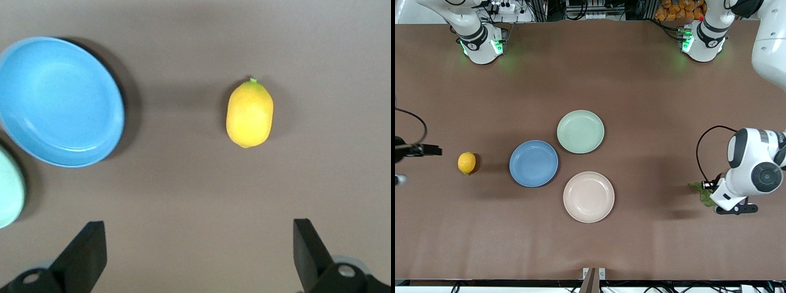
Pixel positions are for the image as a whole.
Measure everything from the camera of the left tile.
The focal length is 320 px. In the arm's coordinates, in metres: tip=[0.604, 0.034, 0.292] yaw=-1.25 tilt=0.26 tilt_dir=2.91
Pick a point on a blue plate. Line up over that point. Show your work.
Blue plate: at (58, 102)
Going straight down, the gripper lands at: (239, 86)
Offset right in the picture: about -0.274 m
Offset up in the picture: about -0.039 m
Picture right, in the arm's axes = (cos(yaw), sin(yaw)) = (cos(-1.25), sin(-1.25)) = (0.315, -0.949)
Picture up, in the arm's axes = (-sin(yaw), cos(yaw)) = (0.949, 0.315)
Move = offset right * picture right + offset up * picture up = -0.274 * (0.315, -0.949) + (-0.039) * (0.949, 0.315) = (-0.123, 0.248) m
Goal = tip + move = (0.604, 0.034) + (-0.123, 0.248) = (0.481, 0.282) m
Distance to move = sqrt((-0.123)^2 + 0.248^2) = 0.277 m
Lined up to begin with (within 0.02 m)? 0.277 >= 0.02, so no
